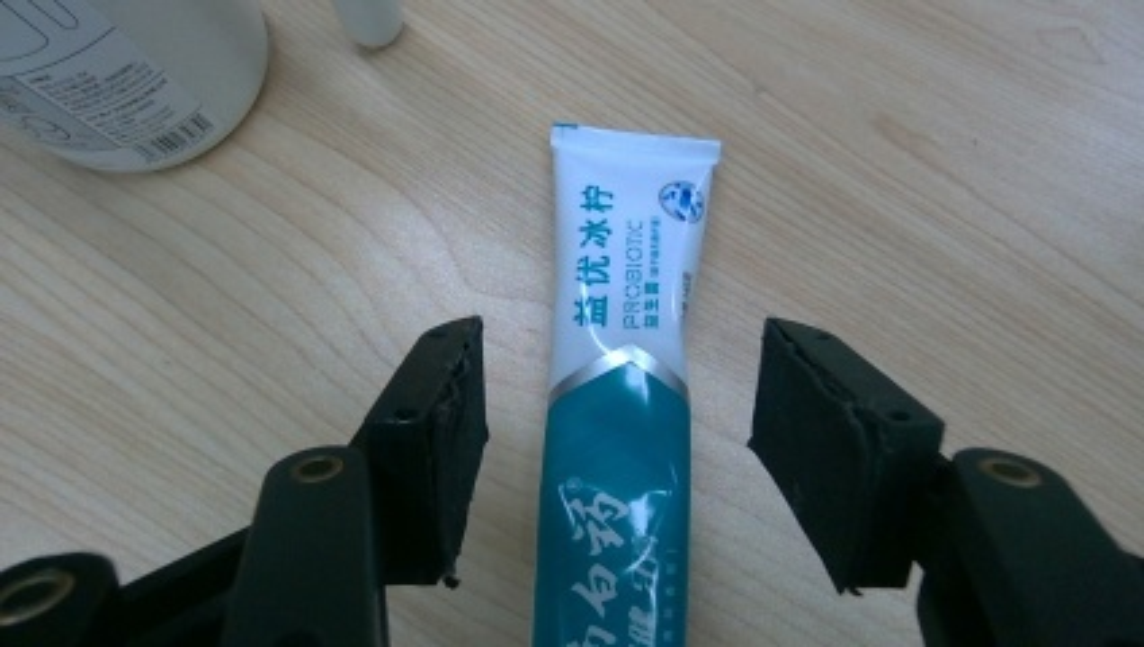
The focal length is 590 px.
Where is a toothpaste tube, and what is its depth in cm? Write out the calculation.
Position in the image: (632, 179)
Opposite edges: (550, 385), (687, 390)
Apparent span = √((687 − 550)² + (390 − 385)²) = 137 px
Actual span ≈ 3.2 cm
Depth = focal length × actual span ÷ apparent span = 590 × 3.2 ÷ 137 = 13.8 cm
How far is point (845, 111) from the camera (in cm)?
17.2
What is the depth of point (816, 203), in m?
0.17
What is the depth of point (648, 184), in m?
0.15
